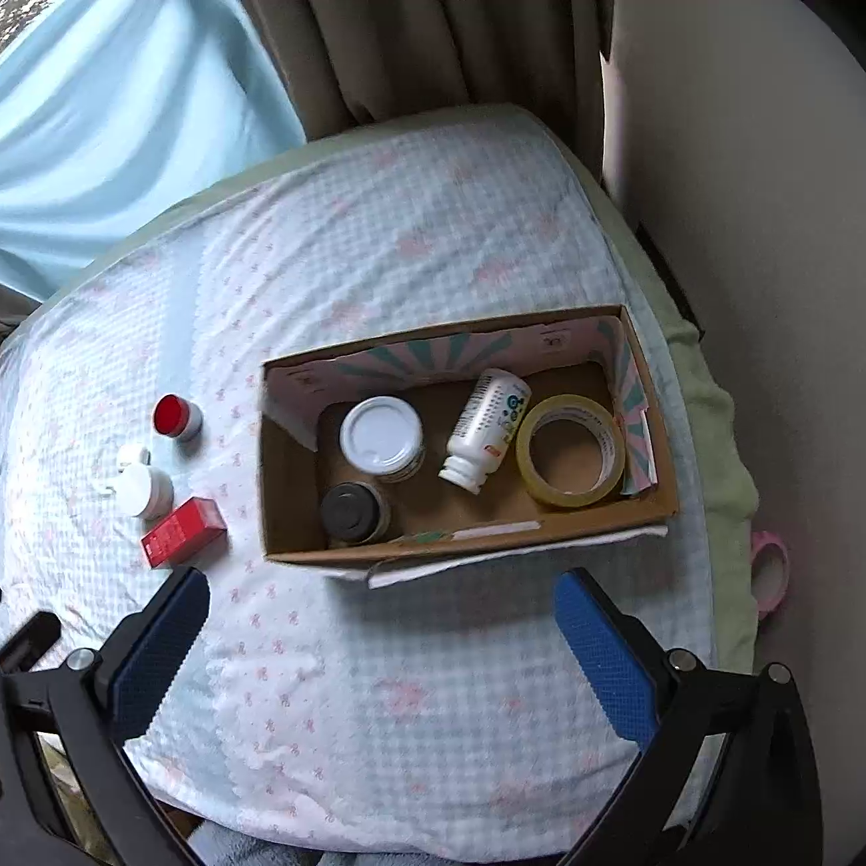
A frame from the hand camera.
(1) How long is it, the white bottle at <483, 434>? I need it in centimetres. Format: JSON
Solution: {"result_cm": 10.6}
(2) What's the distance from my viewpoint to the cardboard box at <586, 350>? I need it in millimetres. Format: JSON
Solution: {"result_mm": 323}
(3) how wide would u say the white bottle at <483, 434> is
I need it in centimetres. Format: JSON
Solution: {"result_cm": 4.9}
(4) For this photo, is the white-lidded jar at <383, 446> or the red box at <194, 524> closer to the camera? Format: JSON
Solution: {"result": "white-lidded jar"}
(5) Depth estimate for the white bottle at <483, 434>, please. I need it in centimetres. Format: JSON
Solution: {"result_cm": 32.8}
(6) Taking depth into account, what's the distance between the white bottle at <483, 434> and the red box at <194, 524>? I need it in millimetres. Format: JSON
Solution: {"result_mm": 311}
